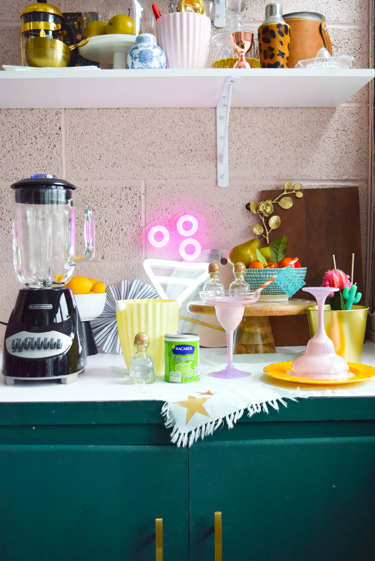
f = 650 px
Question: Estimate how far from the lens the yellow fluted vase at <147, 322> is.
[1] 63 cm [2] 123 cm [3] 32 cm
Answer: [2]

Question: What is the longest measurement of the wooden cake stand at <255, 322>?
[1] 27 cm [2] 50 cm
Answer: [1]

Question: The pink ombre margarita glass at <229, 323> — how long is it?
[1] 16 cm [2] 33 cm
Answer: [1]

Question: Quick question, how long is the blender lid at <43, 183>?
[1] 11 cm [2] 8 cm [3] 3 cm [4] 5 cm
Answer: [1]

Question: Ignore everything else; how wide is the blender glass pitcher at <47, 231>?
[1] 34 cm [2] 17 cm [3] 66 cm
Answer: [2]

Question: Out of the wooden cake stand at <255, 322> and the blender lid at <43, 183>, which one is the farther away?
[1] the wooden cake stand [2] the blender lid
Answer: [1]

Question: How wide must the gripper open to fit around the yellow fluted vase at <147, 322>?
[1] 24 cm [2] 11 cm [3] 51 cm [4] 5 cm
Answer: [2]

